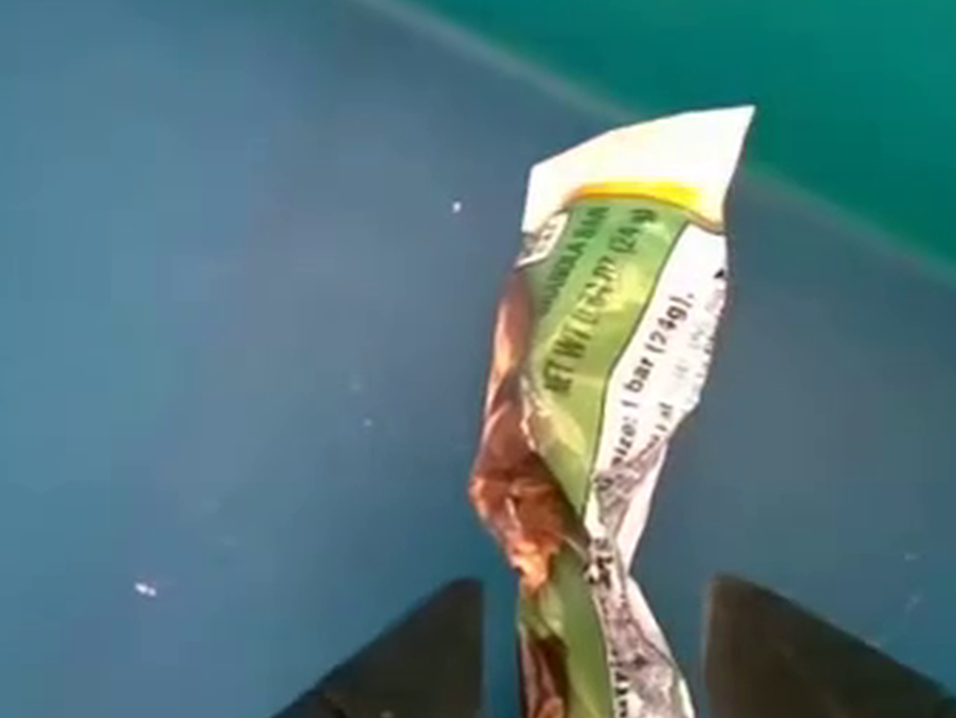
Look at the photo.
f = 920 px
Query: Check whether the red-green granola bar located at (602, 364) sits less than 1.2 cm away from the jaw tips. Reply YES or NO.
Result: NO.
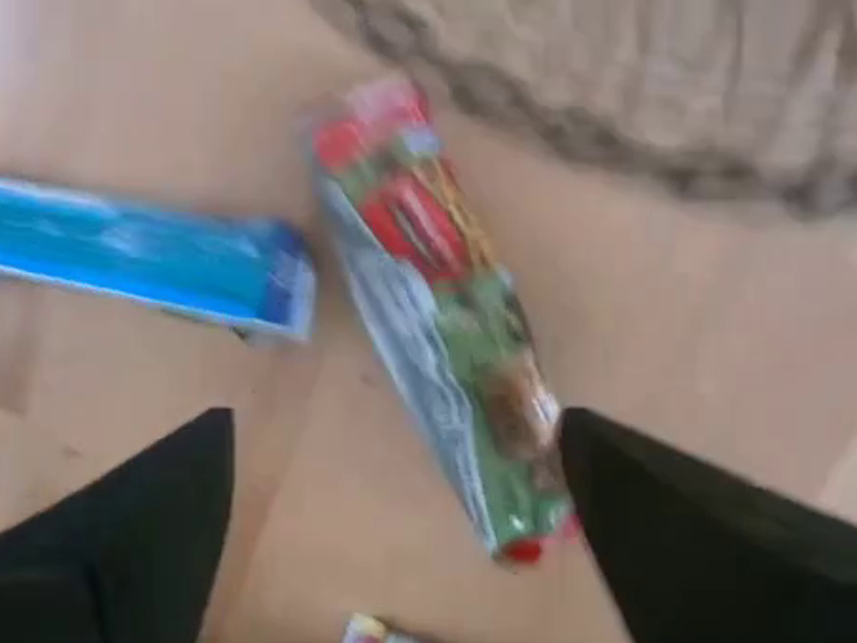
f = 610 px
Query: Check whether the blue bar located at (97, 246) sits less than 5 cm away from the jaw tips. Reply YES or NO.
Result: NO.
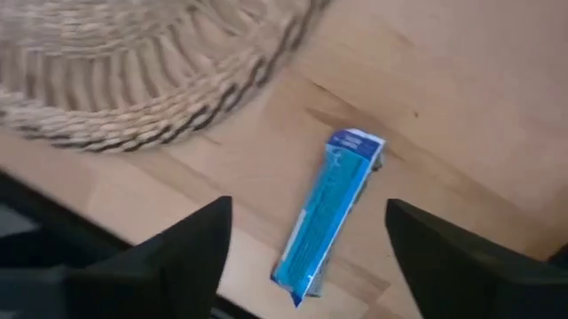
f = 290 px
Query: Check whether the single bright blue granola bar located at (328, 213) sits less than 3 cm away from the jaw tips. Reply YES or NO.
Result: NO.
